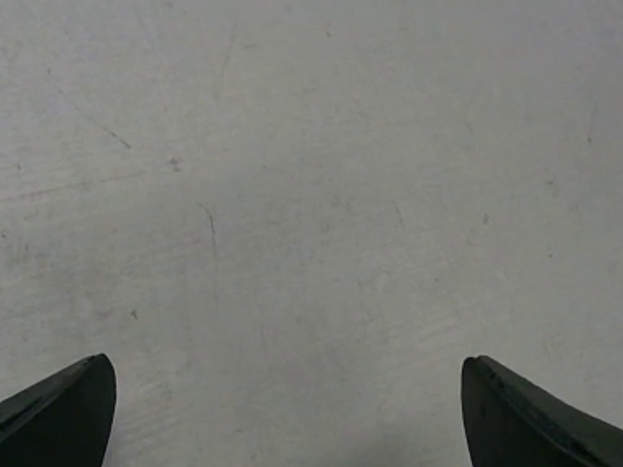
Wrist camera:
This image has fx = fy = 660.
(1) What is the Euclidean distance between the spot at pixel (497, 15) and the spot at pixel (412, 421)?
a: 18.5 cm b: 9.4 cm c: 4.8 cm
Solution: a
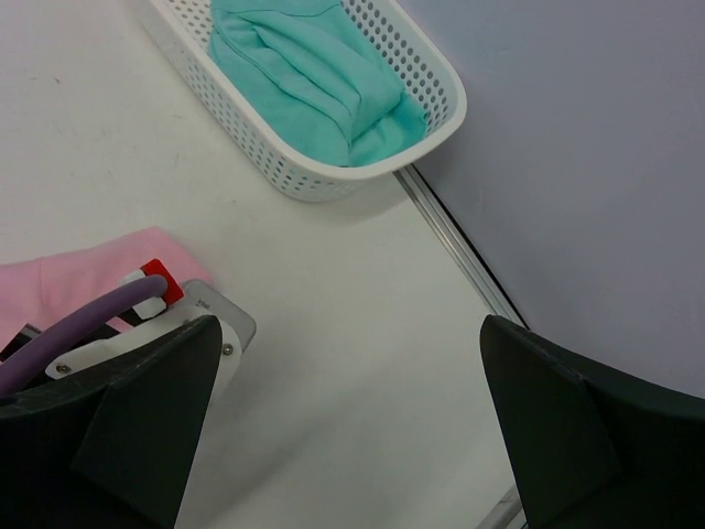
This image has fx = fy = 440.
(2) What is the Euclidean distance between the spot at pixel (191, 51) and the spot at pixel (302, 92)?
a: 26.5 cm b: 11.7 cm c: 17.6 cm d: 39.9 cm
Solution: b
